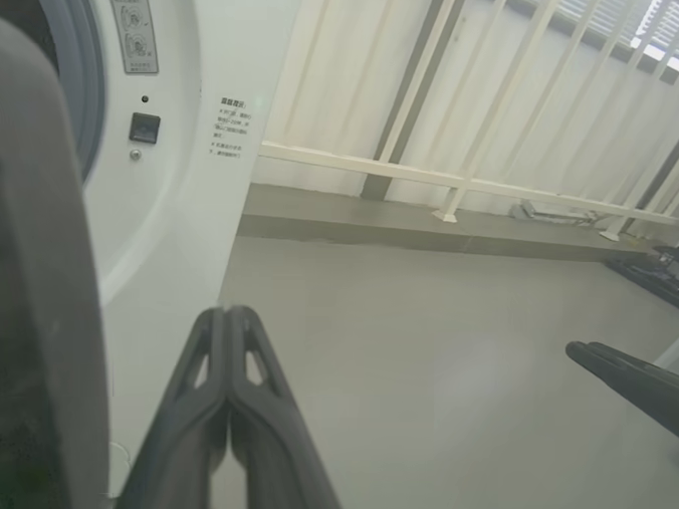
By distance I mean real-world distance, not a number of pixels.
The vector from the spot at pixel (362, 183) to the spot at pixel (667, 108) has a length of 109.1 cm.
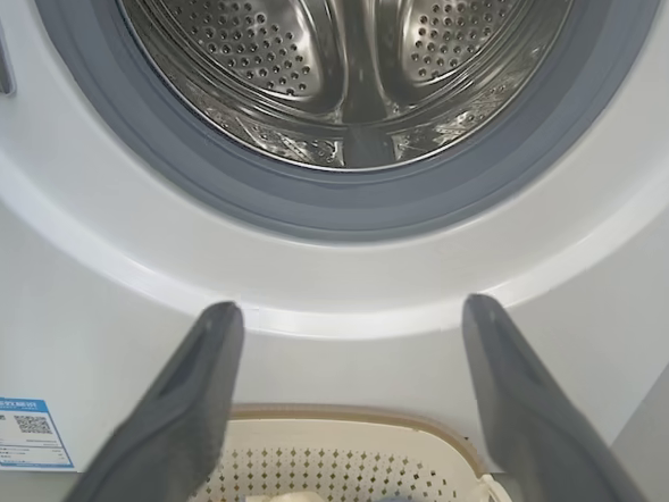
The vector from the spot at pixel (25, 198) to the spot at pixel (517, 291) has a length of 32.0 cm.
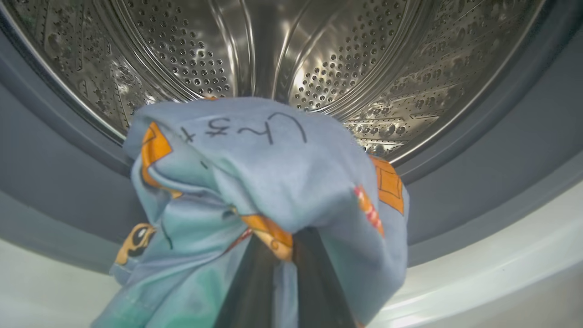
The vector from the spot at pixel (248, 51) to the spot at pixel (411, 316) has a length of 35.1 cm.
